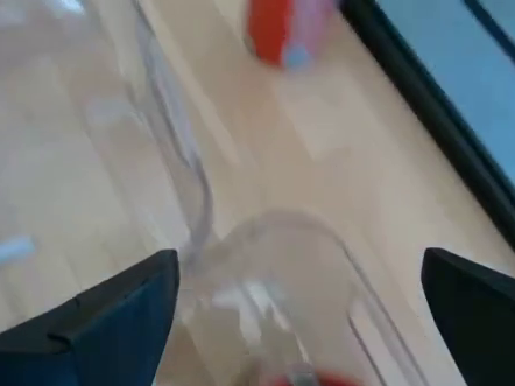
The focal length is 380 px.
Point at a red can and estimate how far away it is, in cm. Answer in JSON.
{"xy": [287, 22], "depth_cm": 25.9}
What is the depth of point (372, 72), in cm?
32.4
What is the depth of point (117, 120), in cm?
28.3
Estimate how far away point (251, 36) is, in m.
0.30
